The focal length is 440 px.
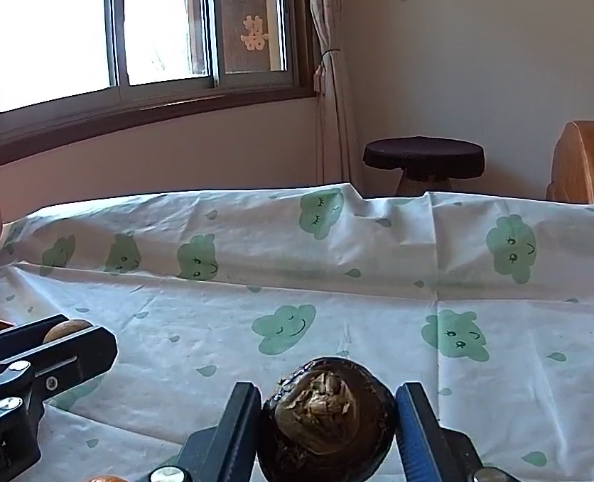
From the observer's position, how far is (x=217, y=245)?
406 millimetres

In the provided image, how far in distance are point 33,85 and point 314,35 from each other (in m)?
1.54

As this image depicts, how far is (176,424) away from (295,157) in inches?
83.76

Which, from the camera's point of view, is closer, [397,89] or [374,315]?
[374,315]

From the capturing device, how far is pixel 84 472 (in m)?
0.19

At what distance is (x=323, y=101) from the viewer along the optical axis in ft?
7.58

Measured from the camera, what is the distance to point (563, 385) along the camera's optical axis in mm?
220

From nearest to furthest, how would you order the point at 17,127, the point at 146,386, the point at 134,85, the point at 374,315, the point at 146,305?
the point at 146,386, the point at 374,315, the point at 146,305, the point at 17,127, the point at 134,85

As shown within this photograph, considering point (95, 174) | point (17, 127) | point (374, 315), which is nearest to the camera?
point (374, 315)

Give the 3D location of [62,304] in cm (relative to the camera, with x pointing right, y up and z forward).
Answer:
(-22.4, -5.5, 36.8)

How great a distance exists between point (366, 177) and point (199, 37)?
47.90 inches

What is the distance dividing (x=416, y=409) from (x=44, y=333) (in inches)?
6.07

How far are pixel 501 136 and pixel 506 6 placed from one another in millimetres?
743

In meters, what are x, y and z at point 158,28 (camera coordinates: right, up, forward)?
(-0.573, 0.884, 1.582)

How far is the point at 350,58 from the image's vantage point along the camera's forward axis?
2.44m

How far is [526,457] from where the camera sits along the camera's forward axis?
174 millimetres

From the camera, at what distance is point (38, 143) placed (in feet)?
3.77

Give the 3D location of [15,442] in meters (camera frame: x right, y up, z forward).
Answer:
(-0.075, -0.050, 0.087)

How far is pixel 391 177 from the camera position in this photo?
2.29 meters

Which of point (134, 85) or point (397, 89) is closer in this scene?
point (134, 85)

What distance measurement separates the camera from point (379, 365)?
26.2 cm

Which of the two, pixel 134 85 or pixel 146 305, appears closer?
pixel 146 305

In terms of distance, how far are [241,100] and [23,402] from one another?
192.9 centimetres
